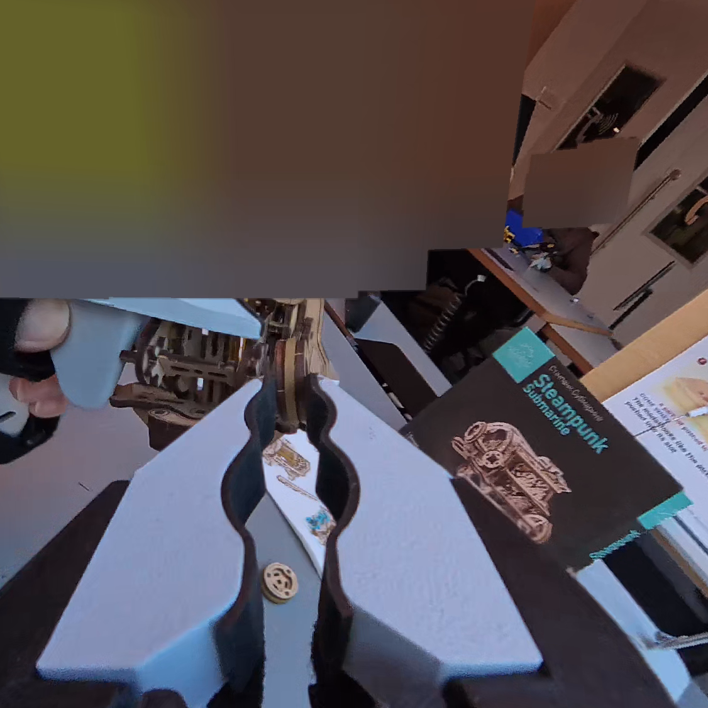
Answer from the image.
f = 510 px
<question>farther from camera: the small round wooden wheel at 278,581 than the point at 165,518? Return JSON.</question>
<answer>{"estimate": true}</answer>
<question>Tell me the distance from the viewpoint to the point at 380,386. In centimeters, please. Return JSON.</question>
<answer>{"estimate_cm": 65.1}</answer>
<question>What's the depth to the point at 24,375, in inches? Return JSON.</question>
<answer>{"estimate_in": 6.6}</answer>
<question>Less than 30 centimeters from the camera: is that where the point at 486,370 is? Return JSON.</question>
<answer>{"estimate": false}</answer>
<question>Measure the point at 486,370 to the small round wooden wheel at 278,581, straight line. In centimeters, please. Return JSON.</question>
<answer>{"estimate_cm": 29.4}</answer>
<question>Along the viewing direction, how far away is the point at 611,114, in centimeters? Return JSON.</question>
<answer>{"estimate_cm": 474.7}</answer>
